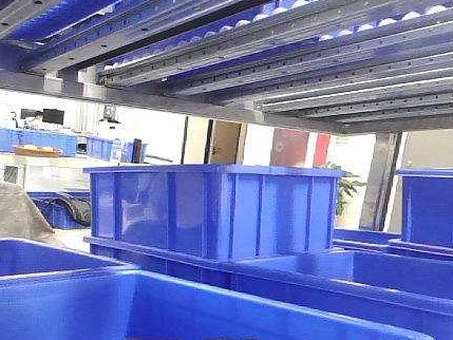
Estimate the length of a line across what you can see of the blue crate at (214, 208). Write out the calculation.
True span ≈ 14.8 cm
Edge pixels: (214, 165), (214, 259)
Apparent span = 259 - 165 = 94 px
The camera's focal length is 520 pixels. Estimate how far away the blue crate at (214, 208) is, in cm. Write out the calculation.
Depth = focal length * true span / apparent span = 520 * 14.8 / 94 = 81.9 cm
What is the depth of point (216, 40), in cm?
80.9
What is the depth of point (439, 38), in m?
0.737
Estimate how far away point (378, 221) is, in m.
1.502
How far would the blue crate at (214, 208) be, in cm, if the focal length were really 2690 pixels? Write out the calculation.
Depth = focal length * true span / apparent span = 2690 * 14.8 / 94 = 423.5 cm
